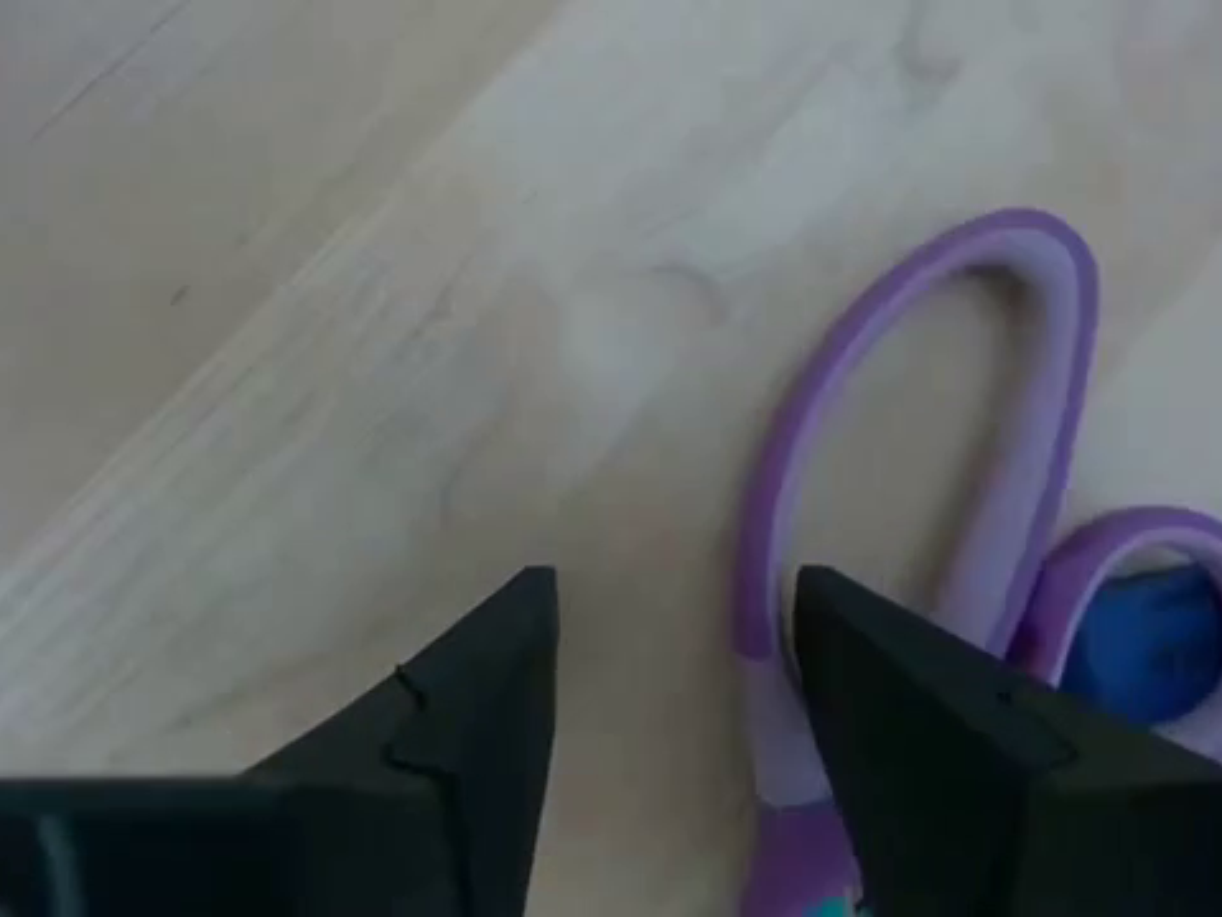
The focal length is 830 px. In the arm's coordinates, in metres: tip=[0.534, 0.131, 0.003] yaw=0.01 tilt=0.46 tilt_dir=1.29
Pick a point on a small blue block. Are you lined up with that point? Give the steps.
Small blue block: pixel (1162, 645)
Going straight down, the gripper lands at: (680, 610)
Offset right in the image ≈ 0.064 m
Offset up in the image ≈ -0.005 m
Image right, in the arm's axes = (cos(yaw), sin(yaw)) = (cos(0.01), sin(0.01)) = (1.000, 0.010)
Image up, in the arm's axes = (-sin(yaw), cos(yaw)) = (-0.010, 1.000)
Move = offset right × image right + offset up × image up = 0.064 × (1.000, 0.010) + (-0.005) × (-0.010, 1.000) = (0.064, -0.004) m
New position = tip + move = (0.534, 0.131) + (0.064, -0.004) = (0.598, 0.127) m
Length of the move = √(0.064² + (-0.004)²) = 0.064 m
Lined up (within 0.02 m)? 0.064 ≥ 0.02, so no
